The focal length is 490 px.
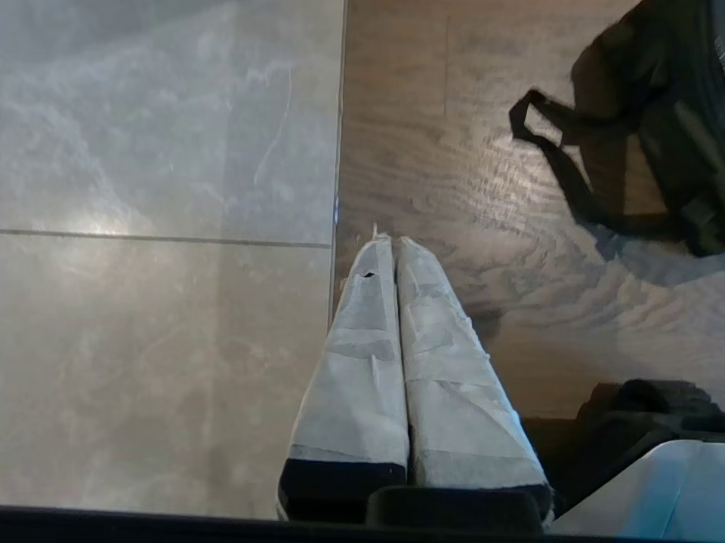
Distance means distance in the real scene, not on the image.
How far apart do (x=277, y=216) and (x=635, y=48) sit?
0.44 metres

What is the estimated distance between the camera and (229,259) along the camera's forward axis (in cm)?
57.8

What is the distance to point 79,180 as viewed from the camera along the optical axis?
0.58 meters

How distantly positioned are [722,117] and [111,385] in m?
0.70

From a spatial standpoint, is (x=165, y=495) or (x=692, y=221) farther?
(x=165, y=495)

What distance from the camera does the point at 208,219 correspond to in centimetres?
58.1

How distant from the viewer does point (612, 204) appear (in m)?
0.58

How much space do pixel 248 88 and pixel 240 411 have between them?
391mm

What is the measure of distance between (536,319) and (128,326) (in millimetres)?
490

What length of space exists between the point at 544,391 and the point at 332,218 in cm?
32.7

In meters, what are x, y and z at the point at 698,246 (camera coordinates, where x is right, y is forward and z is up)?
(0.383, 0.550, 0.028)

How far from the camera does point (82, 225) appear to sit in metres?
0.58

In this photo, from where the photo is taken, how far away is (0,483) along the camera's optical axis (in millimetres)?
580

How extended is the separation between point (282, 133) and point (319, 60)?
101 mm

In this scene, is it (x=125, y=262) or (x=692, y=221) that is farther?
(x=125, y=262)

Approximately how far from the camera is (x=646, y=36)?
0.52 meters

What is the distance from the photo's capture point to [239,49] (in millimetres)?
592

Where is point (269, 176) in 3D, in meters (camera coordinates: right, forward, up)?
(-0.109, 0.584, 0.114)

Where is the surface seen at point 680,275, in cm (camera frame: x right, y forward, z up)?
(38.3, 58.1, -0.5)

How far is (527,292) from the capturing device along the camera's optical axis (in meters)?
0.58
